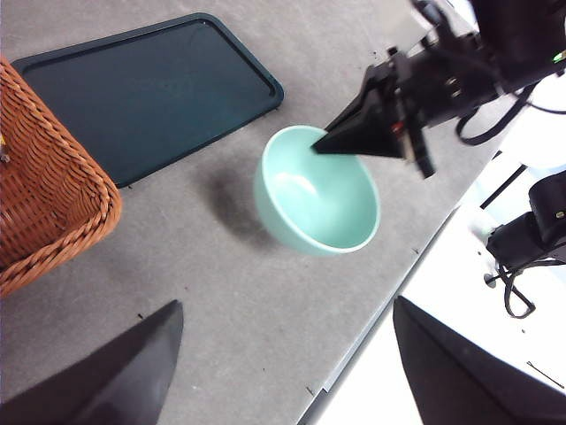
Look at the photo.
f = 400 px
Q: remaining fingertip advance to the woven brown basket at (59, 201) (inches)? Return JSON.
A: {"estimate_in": 8.0}
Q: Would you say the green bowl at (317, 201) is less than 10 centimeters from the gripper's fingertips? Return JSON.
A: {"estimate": false}
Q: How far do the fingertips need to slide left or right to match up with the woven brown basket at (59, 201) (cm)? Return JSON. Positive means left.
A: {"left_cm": 18.6}
